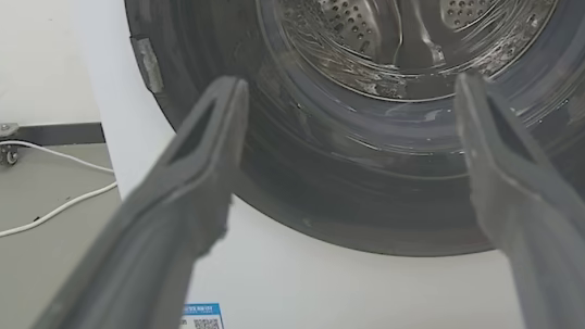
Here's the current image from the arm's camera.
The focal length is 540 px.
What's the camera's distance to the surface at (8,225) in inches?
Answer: 41.5
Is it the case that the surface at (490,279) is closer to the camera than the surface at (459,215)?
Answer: No
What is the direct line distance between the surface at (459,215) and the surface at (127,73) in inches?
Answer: 12.8
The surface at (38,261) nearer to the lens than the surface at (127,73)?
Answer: No
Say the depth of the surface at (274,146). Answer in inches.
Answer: 19.0
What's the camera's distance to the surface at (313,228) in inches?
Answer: 20.5
